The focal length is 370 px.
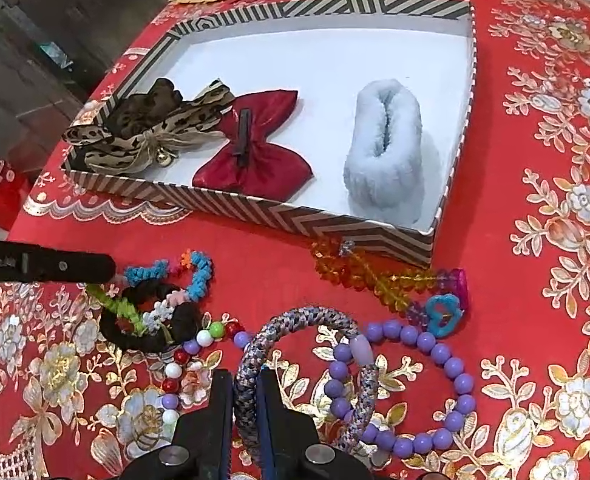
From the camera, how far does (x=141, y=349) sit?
20.9cm

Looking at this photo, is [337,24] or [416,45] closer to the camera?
[416,45]

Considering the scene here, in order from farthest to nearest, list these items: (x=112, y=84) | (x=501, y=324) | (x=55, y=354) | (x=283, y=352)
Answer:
(x=112, y=84), (x=55, y=354), (x=283, y=352), (x=501, y=324)

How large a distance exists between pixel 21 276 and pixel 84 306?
0.134 meters

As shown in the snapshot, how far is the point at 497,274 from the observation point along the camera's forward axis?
0.568 feet

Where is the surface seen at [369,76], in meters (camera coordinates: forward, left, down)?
(0.270, -0.061, -0.128)

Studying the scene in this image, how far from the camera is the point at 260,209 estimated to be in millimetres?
204

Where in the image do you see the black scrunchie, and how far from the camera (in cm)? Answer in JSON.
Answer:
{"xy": [172, 326], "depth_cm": 20.5}

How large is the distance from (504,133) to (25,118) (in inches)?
73.73

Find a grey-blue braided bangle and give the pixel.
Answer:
(293,320)

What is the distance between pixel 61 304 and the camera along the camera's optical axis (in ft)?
0.868

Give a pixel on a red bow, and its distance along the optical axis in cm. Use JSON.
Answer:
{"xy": [257, 147], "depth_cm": 25.0}

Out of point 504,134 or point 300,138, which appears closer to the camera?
point 504,134

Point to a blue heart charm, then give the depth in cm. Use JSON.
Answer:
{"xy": [442, 314], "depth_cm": 16.1}

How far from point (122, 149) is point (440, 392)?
274mm

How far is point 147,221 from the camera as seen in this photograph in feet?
0.895

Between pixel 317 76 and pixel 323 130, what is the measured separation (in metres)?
0.067

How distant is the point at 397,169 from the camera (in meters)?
0.165

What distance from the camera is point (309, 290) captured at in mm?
202

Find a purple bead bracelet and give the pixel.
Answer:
(445, 360)

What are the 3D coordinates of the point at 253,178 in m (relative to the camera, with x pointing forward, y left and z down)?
(0.235, 0.026, -0.039)

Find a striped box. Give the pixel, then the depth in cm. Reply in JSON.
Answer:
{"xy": [263, 214], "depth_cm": 20.8}

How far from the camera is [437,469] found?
0.136 metres
